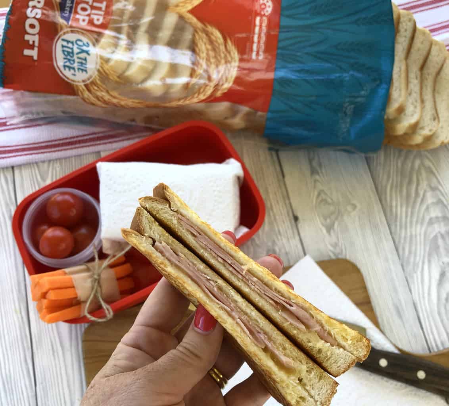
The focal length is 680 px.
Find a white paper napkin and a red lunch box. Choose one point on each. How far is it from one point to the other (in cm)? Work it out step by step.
White paper napkin: pixel (183, 180), depth ≈ 49.6 cm
Red lunch box: pixel (162, 152), depth ≈ 53.4 cm
Gap across the image ≈ 3.1 cm
Depth gap = 53.4 − 49.6 = 3.8 cm
Total distance = √(gap across the image² + depth gap²) = √(3.1² + 3.8²) = 4.9 cm
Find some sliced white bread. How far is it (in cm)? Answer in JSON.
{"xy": [400, 65], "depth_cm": 50.3}
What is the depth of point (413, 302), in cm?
51.4
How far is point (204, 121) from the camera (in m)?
0.514
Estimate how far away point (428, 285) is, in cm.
51.8
